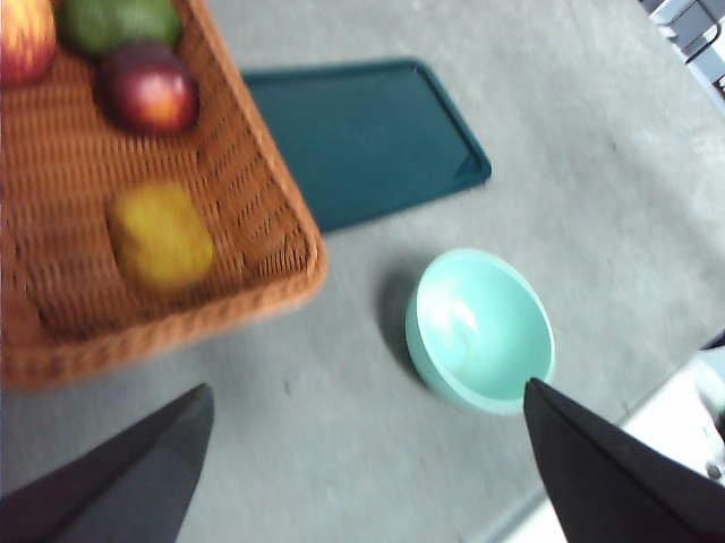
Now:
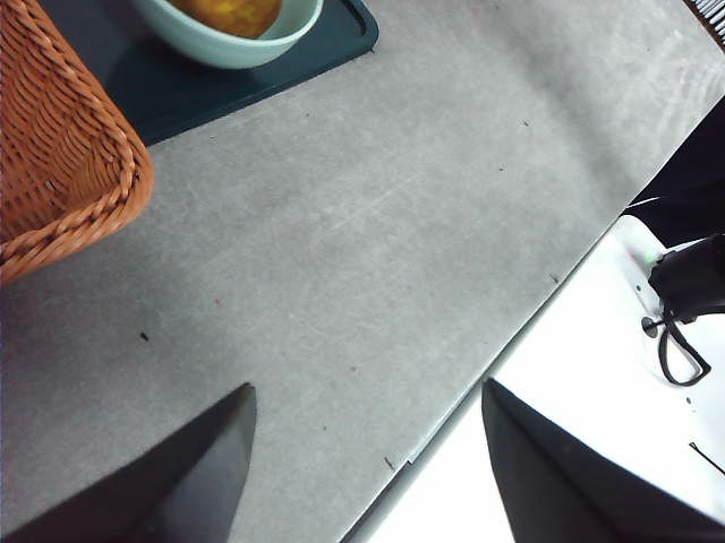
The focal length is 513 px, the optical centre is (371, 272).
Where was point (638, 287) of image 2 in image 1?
[705, 432]
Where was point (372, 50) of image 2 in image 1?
[483, 183]
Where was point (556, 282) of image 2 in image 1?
[626, 408]
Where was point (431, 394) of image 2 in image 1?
[504, 488]
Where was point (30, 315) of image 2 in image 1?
[210, 354]
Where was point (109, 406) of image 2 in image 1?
[253, 438]
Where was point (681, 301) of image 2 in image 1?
out of view
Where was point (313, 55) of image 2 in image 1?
[438, 184]
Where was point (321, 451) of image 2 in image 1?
[406, 517]
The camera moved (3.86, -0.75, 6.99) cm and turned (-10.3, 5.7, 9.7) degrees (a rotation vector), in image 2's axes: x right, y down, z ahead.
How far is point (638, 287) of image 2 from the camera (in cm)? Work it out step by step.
In image 1: (705, 432)
Lens distortion: small
Without the rotation = (705, 432) rotated by (10.3, -5.7, -9.7) degrees = (641, 281)
Disparity in y = 281 - 287 = -6 px, too small to triangulate
Depth ~ 47.3 cm
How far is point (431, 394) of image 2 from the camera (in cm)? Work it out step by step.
In image 1: (504, 488)
Lens distortion: small
Without the rotation = (504, 488) rotated by (10.3, -5.7, -9.7) degrees = (470, 364)
Disparity in x = 470 - 431 = 39 px
Pixels from centre = 470 - 371 = 99 px
Depth = (focal length * move right - pixels from centre * move ahead) / disparity = (513 * 3.86 - 99 * 6.99) / 39 = (1980.18 - 692.01) / 39 = 1288.17 / 39 = 33.0 cm
